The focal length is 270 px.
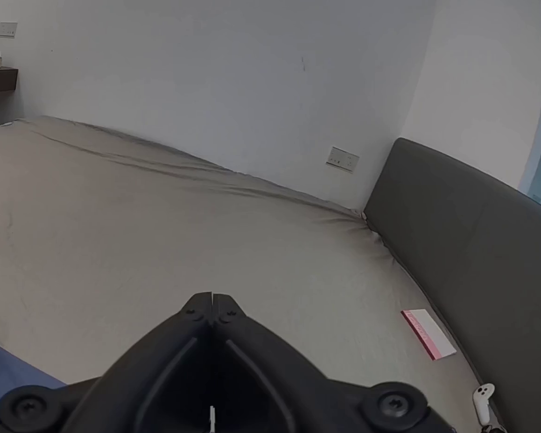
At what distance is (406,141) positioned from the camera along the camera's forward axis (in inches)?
51.11

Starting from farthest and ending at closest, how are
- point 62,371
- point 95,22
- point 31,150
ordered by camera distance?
point 95,22
point 31,150
point 62,371

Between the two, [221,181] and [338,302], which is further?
[221,181]

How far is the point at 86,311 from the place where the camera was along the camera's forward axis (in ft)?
1.209

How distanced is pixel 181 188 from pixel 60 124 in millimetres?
816

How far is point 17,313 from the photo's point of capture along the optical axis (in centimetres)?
27.9

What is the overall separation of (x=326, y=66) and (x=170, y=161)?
0.915 meters

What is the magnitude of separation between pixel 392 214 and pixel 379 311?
66.8 centimetres

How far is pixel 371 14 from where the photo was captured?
108.7 cm

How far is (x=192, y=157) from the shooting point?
1.283m

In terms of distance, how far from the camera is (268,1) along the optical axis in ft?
3.304

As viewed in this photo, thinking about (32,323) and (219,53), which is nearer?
(32,323)

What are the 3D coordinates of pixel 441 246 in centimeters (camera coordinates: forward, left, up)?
(92.9, -68.1, -13.2)

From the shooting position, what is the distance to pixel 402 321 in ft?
2.444

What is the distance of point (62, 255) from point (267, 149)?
1098mm

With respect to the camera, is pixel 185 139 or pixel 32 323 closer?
pixel 32 323

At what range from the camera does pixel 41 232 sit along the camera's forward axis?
17.51 inches

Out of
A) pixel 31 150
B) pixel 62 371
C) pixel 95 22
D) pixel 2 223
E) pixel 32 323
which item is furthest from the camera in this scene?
pixel 95 22

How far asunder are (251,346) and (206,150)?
4.357 ft

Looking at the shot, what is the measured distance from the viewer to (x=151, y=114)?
1.180 metres

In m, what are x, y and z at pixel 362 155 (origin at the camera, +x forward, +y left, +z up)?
(1.435, -0.528, 0.324)

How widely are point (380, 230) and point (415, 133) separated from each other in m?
0.546

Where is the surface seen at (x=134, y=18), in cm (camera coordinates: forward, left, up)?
(93.6, 62.8, 97.8)
